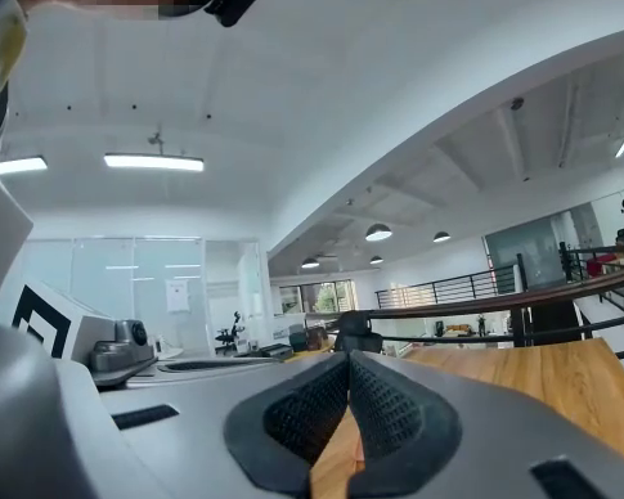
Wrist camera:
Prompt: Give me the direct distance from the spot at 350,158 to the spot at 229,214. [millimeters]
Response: Close to 2602 mm.

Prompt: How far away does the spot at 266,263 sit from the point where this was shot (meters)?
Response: Around 3.631 m.

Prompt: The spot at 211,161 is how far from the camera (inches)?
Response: 127.1 in.

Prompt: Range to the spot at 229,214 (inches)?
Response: The camera is 139.8 in from the spot at 229,214.

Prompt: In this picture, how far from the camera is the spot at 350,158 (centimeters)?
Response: The depth is 178.6 cm.

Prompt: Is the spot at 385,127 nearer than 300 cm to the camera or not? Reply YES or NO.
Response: YES

